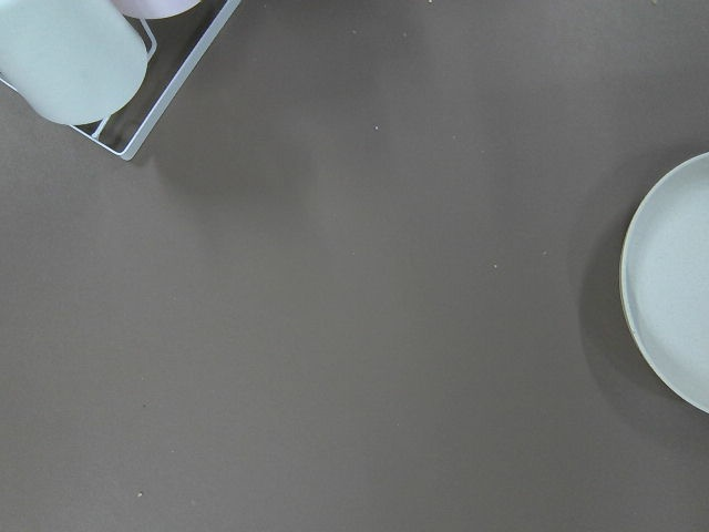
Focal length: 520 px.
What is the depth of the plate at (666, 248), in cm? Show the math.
Actual size ≈ 15.1 cm
Opposite edges: (664, 176), (664, 382)
Size in pixels = 382 − 176 = 206 px
Distance = focal length × actual size / size in pixels = 520 × 15.1 / 206 = 38.1 cm
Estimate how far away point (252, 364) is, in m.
0.376
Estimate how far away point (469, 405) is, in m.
0.378
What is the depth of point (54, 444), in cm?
36.8
